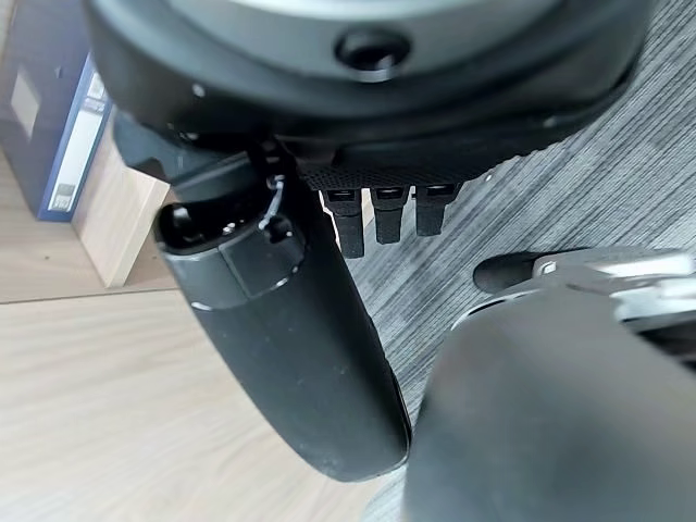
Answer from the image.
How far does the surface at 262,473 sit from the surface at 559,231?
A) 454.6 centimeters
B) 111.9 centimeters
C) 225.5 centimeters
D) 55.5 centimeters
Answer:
D) 55.5 centimeters
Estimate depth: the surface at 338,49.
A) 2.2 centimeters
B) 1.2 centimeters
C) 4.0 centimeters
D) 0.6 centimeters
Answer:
C) 4.0 centimeters
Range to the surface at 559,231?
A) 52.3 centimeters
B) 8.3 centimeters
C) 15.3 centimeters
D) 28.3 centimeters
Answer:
A) 52.3 centimeters
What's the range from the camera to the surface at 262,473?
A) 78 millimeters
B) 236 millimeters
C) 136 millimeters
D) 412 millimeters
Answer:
D) 412 millimeters
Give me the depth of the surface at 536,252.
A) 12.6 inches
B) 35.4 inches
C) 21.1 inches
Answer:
C) 21.1 inches
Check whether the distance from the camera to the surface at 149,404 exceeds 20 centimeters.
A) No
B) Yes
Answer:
B) Yes
